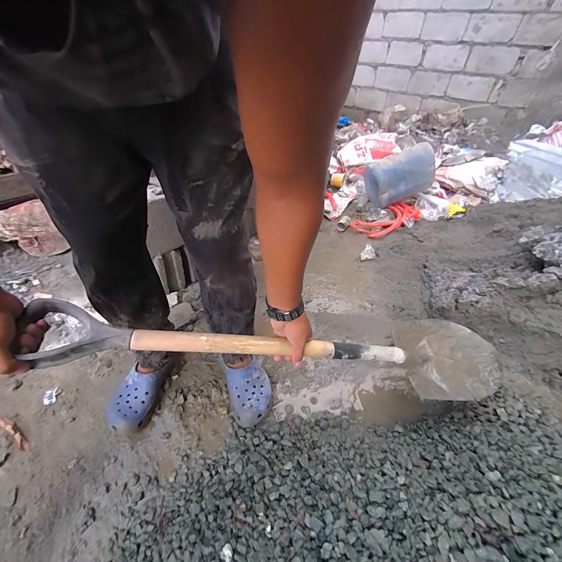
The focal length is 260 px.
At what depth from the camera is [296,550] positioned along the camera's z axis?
1.424 ft

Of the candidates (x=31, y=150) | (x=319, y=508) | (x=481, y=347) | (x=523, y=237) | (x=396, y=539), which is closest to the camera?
(x=31, y=150)

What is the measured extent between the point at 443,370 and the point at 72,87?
835mm

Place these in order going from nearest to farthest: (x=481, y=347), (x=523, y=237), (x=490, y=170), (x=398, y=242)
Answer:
1. (x=481, y=347)
2. (x=523, y=237)
3. (x=398, y=242)
4. (x=490, y=170)

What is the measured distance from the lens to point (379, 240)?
4.496ft

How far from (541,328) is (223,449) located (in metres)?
0.970

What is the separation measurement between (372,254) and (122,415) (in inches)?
44.49

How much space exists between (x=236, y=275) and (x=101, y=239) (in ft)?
0.810

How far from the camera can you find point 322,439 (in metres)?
0.666

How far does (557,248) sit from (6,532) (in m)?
1.627

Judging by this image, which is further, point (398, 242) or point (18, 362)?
point (398, 242)

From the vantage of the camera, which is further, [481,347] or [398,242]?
[398,242]

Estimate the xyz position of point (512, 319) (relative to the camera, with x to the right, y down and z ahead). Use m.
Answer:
(0.706, 0.118, 0.803)

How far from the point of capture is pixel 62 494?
586 millimetres

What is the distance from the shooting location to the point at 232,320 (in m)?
0.674

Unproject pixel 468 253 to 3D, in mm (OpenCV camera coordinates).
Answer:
(799, -116, 1123)

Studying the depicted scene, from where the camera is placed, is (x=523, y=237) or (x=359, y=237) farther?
(x=359, y=237)

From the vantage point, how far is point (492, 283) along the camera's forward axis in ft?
2.830

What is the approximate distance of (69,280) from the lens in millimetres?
1084

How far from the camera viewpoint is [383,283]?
1152mm

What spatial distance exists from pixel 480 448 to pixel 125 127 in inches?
36.73

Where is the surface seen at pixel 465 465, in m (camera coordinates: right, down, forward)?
(0.388, 0.388, 0.555)

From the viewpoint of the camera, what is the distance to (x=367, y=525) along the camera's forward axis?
17.96 inches
